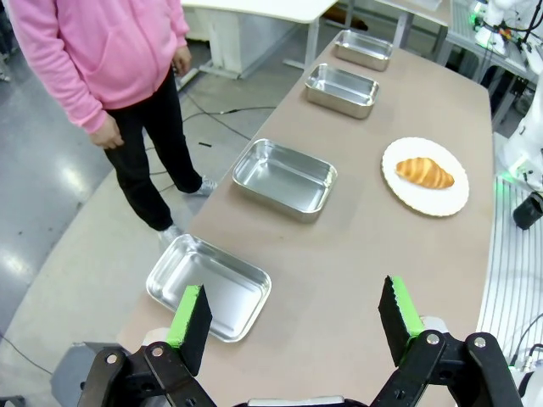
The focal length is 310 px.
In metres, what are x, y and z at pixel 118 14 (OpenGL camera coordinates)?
(-0.382, 0.482, -0.592)

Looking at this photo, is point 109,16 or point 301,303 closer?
point 301,303

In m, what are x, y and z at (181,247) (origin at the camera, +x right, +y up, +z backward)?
(-0.155, -0.068, -0.516)

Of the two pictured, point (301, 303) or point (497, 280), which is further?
point (497, 280)

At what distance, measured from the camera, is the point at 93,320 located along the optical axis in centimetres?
133.6

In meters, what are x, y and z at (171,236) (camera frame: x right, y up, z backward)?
(-0.519, -0.146, -1.544)

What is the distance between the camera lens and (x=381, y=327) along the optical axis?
483mm

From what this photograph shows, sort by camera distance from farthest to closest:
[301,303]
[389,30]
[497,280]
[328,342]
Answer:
[389,30]
[497,280]
[301,303]
[328,342]

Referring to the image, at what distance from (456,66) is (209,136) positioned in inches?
77.98

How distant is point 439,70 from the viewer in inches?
35.50

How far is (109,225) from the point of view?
1.612 meters

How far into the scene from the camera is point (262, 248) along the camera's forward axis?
561 mm

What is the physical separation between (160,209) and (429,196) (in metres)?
1.164

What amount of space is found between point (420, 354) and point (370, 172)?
0.610m

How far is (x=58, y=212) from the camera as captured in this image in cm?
165.5

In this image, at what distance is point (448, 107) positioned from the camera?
0.795m

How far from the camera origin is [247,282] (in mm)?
516

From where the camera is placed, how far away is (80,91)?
654 mm

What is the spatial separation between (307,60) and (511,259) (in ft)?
4.483

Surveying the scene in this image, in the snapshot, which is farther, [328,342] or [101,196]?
[101,196]

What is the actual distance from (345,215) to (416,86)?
55.8 centimetres

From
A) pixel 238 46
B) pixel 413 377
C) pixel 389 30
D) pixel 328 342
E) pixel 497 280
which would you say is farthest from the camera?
pixel 389 30

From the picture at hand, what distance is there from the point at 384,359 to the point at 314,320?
0.142 metres
